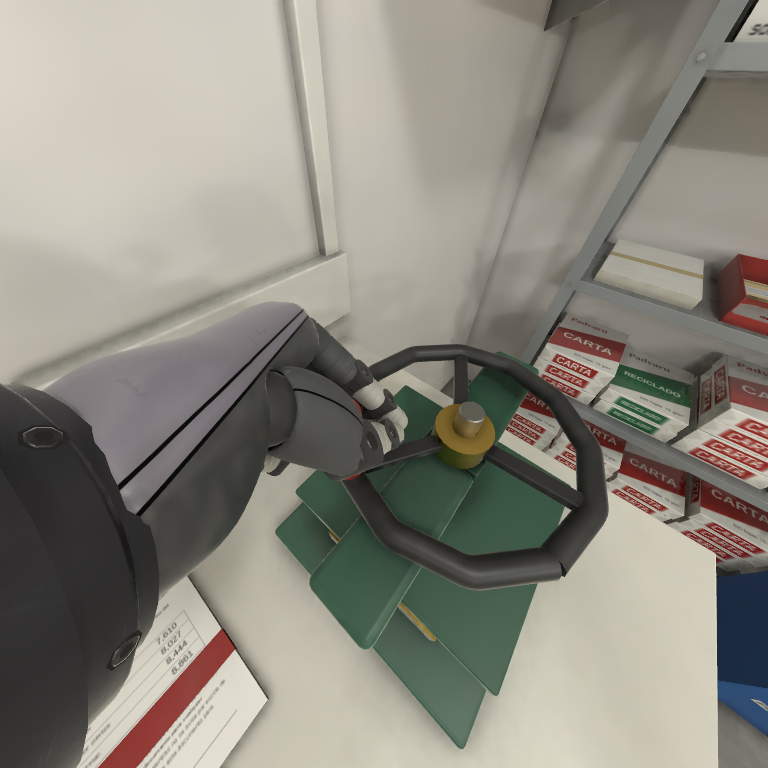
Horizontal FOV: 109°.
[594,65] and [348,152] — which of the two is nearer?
[348,152]

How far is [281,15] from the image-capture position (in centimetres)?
27.8

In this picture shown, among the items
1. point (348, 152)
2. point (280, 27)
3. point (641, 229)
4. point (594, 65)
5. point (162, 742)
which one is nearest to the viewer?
point (162, 742)

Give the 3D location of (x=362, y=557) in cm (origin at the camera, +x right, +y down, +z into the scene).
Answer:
(-1.3, 10.7, 16.7)

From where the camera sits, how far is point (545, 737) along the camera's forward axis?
0.815ft

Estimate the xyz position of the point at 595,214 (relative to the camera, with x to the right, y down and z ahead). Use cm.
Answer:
(71.3, -57.1, 91.3)

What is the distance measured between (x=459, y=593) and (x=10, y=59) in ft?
1.688

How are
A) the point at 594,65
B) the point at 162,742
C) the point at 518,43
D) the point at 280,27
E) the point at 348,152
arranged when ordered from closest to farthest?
the point at 162,742 < the point at 280,27 < the point at 348,152 < the point at 518,43 < the point at 594,65

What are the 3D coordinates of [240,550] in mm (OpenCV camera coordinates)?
(-179, 208, 338)

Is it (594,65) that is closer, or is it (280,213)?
(280,213)

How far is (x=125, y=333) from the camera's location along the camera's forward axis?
30.8 cm

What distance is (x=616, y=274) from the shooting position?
69.7 centimetres

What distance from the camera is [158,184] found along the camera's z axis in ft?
0.882

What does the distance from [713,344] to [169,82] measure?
146.7 centimetres

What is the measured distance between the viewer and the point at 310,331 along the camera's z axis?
0.109 metres

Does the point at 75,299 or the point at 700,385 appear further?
the point at 700,385

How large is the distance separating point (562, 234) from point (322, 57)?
1.009 metres

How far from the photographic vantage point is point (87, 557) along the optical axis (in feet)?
0.106

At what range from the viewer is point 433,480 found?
201 millimetres

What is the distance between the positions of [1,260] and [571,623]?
25.29 inches

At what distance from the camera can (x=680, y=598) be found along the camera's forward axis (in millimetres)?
320

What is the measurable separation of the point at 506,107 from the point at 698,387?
1040 millimetres

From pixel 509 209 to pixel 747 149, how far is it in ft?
1.864
